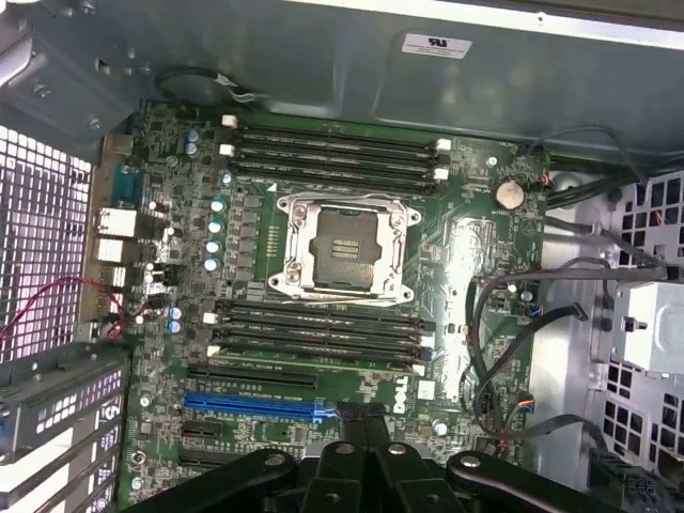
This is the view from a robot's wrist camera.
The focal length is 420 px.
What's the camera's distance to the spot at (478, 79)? 22.5 cm
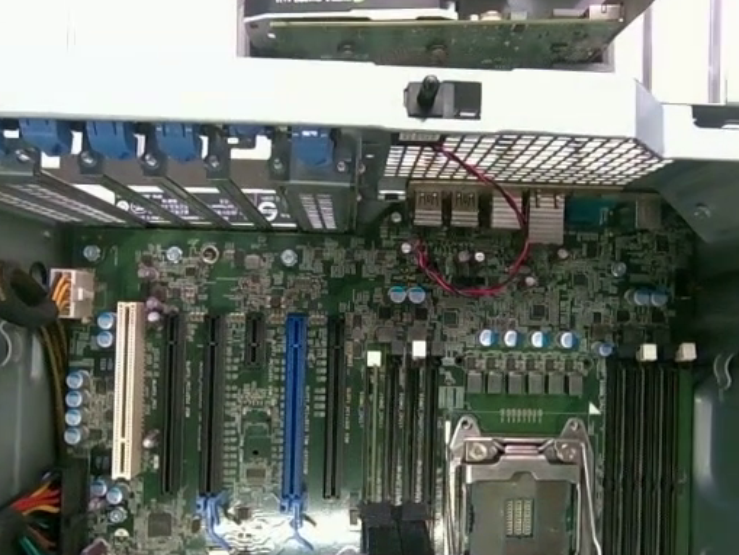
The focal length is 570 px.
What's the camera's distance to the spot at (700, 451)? 29.3 cm
